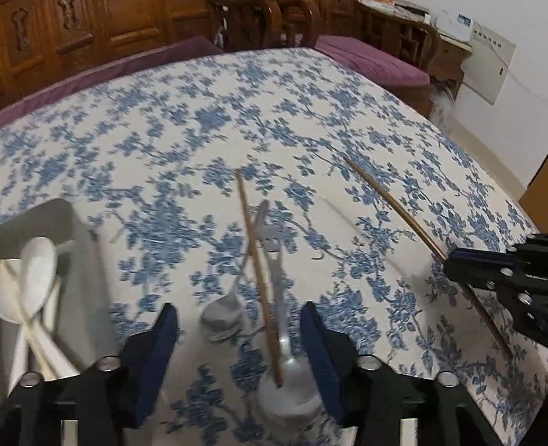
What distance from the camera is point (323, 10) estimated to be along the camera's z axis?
113.6cm

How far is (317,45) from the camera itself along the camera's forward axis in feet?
3.154

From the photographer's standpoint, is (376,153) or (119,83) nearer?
(376,153)

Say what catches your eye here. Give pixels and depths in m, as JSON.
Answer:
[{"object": "metal spoon", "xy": [289, 385], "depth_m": 0.166}, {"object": "smaller spoon", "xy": [220, 316], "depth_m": 0.192}, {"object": "chopstick", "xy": [259, 274], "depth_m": 0.218}]

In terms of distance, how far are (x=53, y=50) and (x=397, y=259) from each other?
1.291 m

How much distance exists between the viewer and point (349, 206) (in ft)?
0.903

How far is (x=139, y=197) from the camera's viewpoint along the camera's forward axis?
10.16 inches

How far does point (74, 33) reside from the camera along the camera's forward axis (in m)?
0.715

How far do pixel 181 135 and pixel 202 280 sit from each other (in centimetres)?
20.6

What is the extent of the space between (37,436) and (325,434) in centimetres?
16.9

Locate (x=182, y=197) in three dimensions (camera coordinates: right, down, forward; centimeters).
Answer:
(-8.8, -2.6, 26.4)

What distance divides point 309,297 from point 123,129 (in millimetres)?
327

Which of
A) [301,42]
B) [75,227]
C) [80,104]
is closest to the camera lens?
[75,227]

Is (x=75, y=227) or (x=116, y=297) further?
(x=116, y=297)

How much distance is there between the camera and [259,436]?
0.142 m

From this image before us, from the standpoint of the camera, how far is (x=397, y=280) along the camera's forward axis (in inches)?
8.87

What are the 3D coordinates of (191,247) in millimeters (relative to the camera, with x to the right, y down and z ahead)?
(-68, 21, 228)

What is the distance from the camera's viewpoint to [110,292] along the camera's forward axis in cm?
19.2
